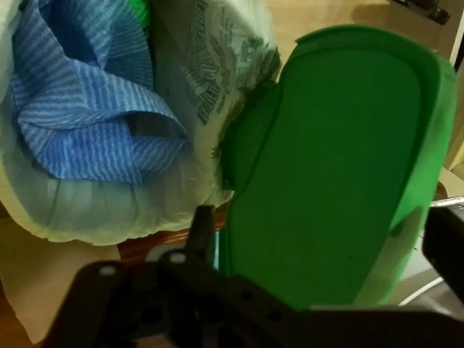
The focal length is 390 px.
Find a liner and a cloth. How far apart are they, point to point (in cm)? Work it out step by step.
Liner: pixel (178, 52), depth ~ 35.7 cm
Cloth: pixel (93, 148), depth ~ 35.5 cm
Offset across the image ~ 11.7 cm
Depth offset = 35.7 - 35.5 = 0.2 cm
Distance = sqrt(offset across the image**2 + depth offset**2) = sqrt(11.7**2 + 0.2**2) = 11.7 cm
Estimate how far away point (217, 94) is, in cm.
33.1
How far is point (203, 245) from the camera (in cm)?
12.7
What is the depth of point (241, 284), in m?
0.10
